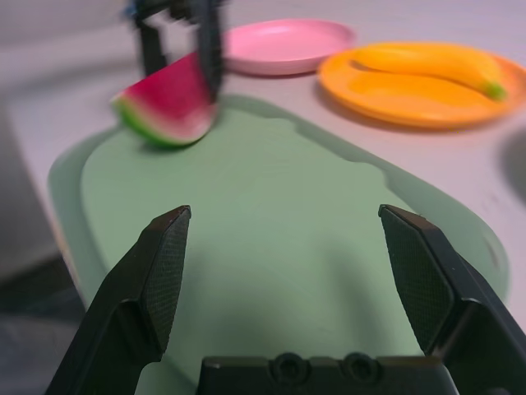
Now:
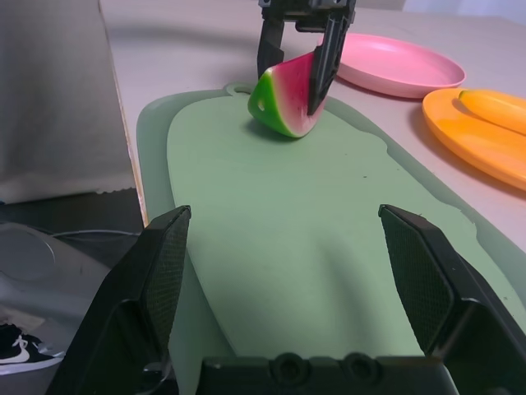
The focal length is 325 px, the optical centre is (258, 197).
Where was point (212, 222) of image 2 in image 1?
hidden
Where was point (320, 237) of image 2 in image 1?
[249, 234]
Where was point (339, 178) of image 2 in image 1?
[258, 170]
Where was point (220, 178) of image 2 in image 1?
[143, 209]
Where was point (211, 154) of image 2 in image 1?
[129, 188]
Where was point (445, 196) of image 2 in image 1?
[358, 155]
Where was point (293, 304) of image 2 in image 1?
[235, 307]
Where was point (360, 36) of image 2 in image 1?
[250, 26]
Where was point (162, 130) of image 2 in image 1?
[75, 180]
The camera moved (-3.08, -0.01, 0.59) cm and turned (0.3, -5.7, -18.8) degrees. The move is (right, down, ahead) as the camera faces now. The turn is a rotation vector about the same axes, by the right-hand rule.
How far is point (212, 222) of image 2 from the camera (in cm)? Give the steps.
Match in image 1: hidden, so can't triangulate
Depth by eye: about 19.6 cm
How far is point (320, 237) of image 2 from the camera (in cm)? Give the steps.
Match in image 1: (249, 234)
Lens distortion: small
Corrected for the turn = (249, 234) rotated by (-0.3, 5.7, 18.8) degrees = (269, 236)
Shift in x = 269 - 320 = -51 px
Pixels from centre = 269 - 258 = 11 px
Depth = (focal length * move right - pixels from centre * move ahead) / shift = (325 * (-3.08) - 11 * 0.59) / (-51) = (-1001 - 6.49) / (-51) = -1007.49 / (-51) = 19.8 cm
